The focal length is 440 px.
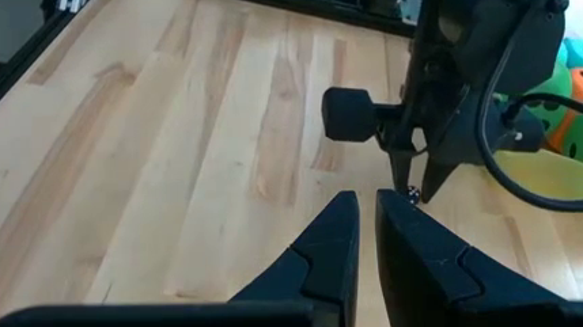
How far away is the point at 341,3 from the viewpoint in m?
0.61

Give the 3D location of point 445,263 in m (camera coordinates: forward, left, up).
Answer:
(0.069, -0.024, -0.016)

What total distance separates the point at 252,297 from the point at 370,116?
0.30 meters

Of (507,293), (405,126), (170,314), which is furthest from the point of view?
(405,126)

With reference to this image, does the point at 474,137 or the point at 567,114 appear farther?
the point at 567,114

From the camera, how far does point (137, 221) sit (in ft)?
1.18

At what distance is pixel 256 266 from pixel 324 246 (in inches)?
11.12

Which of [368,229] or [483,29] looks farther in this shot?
[368,229]

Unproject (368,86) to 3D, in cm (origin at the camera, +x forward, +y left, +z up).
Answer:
(52.7, -9.4, 9.4)

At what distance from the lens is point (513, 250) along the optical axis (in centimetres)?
39.9

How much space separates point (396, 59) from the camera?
578 millimetres

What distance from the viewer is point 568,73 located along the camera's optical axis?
1.495 feet

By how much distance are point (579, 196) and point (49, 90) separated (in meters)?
0.54

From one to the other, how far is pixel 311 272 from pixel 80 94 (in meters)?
0.43

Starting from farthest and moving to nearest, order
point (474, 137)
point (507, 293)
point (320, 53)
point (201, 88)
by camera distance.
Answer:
point (320, 53)
point (201, 88)
point (474, 137)
point (507, 293)

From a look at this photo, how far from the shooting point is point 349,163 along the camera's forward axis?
17.21 inches

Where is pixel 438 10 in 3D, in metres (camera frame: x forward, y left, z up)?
(0.290, -0.100, 0.105)

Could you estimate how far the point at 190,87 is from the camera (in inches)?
18.55

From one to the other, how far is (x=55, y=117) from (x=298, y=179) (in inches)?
8.83

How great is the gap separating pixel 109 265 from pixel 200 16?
344 mm

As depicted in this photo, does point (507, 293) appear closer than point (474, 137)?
Yes

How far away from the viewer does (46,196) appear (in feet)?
1.18

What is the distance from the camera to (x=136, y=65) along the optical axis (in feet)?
1.57
